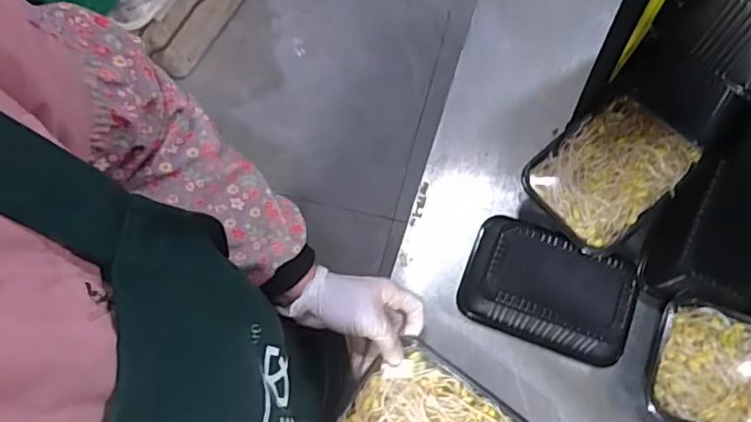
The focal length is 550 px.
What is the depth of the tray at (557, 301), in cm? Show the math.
Endpoints: (468, 259), (631, 322)
Actual size ≈ 18.1 cm
Apparent size = sqrt((631 - 468)^2 + (322 - 259)^2) = 175 px
Depth = focal length * actual size / apparent size = 550 * 18.1 / 175 = 56.9 cm
